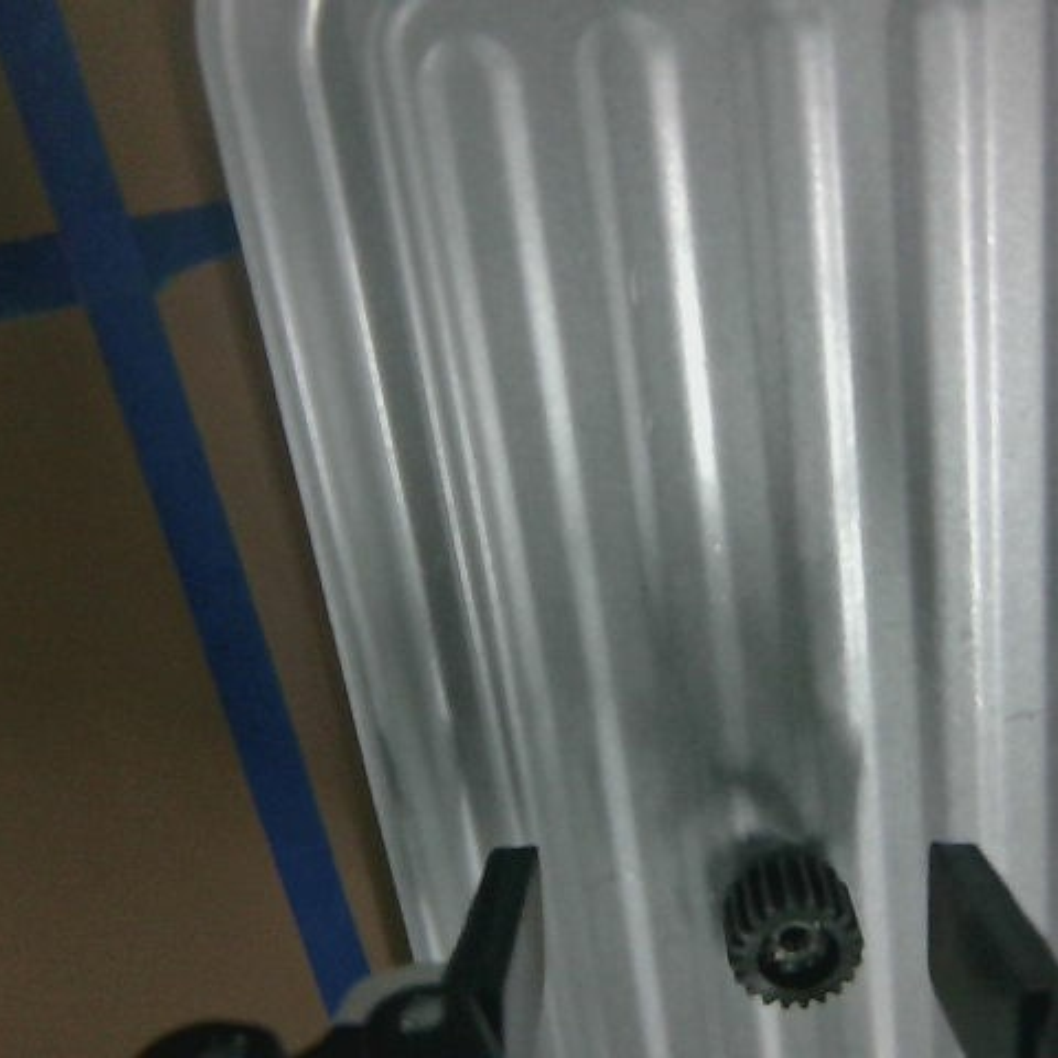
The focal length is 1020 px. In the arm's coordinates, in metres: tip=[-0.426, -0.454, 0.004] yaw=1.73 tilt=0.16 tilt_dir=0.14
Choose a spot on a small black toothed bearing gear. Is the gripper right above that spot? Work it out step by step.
Small black toothed bearing gear: at (792, 924)
Going straight down, the gripper lands at: (733, 897)
Offset right in the picture ≈ 0.008 m
Offset up in the picture ≈ -0.004 m
Picture right, in the arm's axes = (cos(yaw), sin(yaw)) = (cos(1.73), sin(1.73)) = (-0.159, 0.987)
Picture up, in the arm's axes = (-sin(yaw), cos(yaw)) = (-0.987, -0.159)
Move = offset right * picture right + offset up * picture up = 0.008 * (-0.159, 0.987) + (-0.004) * (-0.987, -0.159) = (0.003, 0.009) m
Goal = tip + move = (-0.426, -0.454) + (0.003, 0.009) = (-0.423, -0.445) m
Length of the move = sqrt(0.003^2 + 0.009^2) = 0.009 m
Lined up (within 0.02 m)? 0.009 < 0.02, so yes
